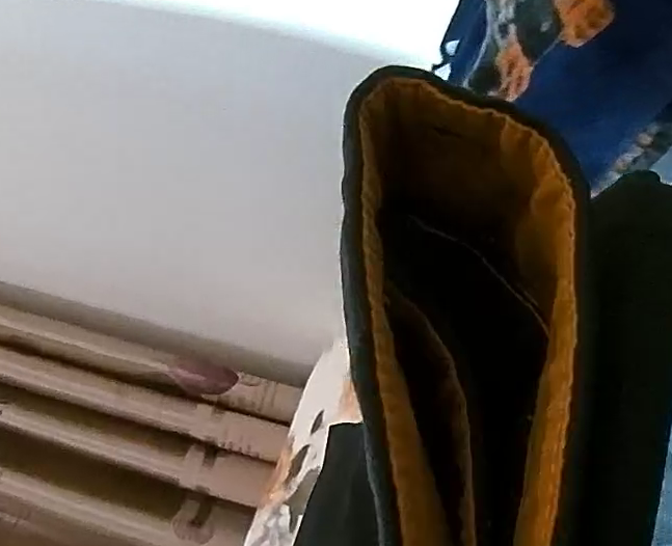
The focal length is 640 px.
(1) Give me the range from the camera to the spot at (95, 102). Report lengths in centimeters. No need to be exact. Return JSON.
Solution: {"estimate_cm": 82}
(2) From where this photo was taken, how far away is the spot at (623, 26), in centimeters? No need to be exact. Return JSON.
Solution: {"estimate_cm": 37}
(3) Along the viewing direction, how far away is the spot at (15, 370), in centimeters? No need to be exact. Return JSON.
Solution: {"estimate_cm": 114}
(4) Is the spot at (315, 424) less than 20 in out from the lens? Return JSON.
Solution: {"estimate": false}
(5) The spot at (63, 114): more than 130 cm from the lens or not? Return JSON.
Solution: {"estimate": false}
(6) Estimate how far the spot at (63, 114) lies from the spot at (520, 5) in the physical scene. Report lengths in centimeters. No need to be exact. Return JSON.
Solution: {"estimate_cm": 66}
